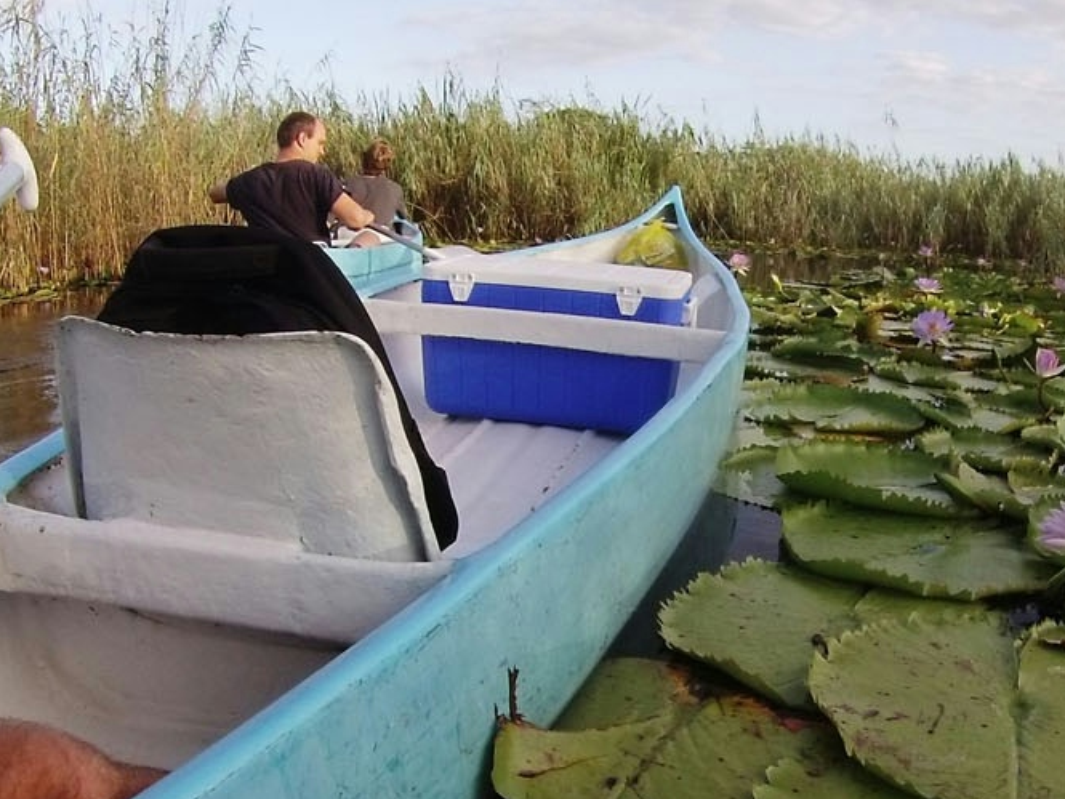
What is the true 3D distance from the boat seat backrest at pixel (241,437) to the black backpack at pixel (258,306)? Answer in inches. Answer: Approximately 5.6 in
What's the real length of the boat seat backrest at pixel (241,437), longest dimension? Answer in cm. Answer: Approximately 40.7 cm
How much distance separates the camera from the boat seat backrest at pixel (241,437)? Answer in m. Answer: Approximately 1.534 m
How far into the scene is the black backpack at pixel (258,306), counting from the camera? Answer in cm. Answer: Approximately 150.7 cm
